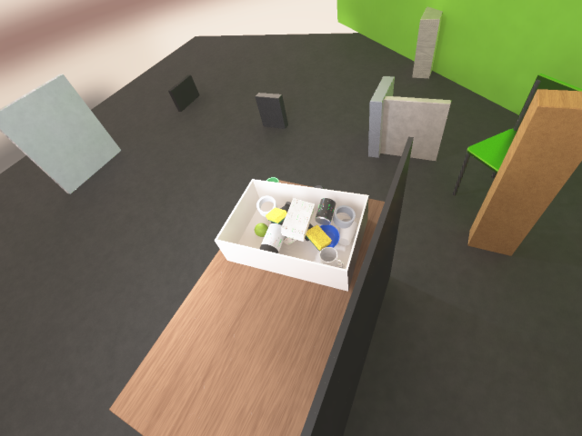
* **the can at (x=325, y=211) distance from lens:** 4.3 feet
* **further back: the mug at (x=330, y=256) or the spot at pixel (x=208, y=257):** The spot at pixel (x=208, y=257)
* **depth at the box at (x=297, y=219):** 4.1 feet
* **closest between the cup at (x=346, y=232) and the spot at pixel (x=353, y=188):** The cup at (x=346, y=232)
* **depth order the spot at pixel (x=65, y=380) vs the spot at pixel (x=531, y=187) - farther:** The spot at pixel (x=65, y=380)
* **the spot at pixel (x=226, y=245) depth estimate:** 4.3 feet
